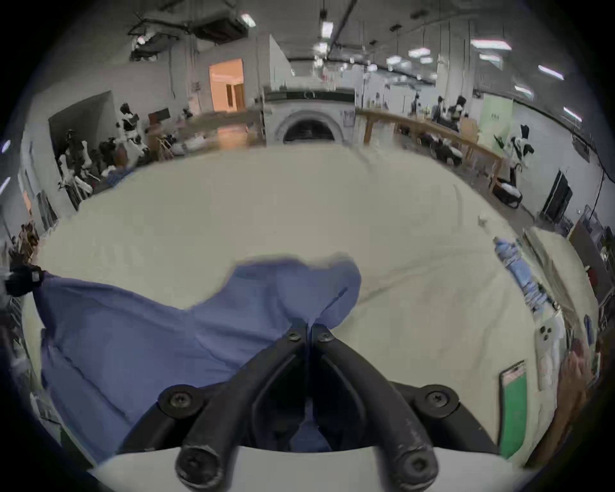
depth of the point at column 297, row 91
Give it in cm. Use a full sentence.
The point at column 297, row 91 sits 83.7 centimetres from the camera.

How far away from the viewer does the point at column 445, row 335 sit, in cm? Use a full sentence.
The point at column 445, row 335 has a depth from the camera of 16.1 centimetres.

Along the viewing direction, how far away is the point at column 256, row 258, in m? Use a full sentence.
Measured from the camera, the point at column 256, row 258 is 0.245 metres away.

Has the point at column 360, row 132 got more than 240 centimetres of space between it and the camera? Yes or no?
no

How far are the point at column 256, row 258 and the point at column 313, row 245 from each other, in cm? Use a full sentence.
Taking depth into account, the point at column 256, row 258 and the point at column 313, row 245 are 8.3 centimetres apart.

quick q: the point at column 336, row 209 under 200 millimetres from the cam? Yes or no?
no

